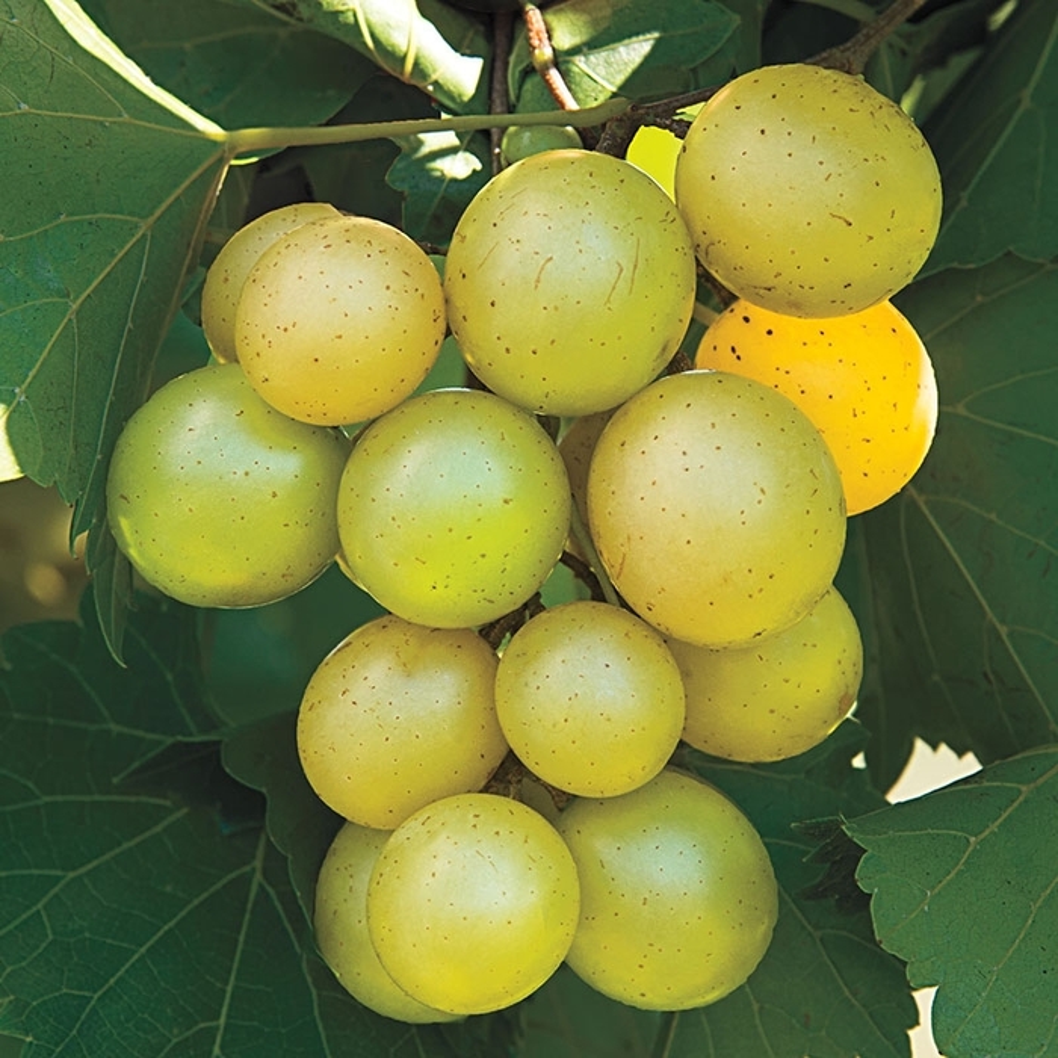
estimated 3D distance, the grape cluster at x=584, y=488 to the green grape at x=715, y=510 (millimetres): 32
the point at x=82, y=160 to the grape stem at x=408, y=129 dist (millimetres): 37
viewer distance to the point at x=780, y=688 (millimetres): 255
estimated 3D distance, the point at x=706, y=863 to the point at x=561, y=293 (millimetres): 65
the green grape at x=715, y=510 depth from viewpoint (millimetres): 233
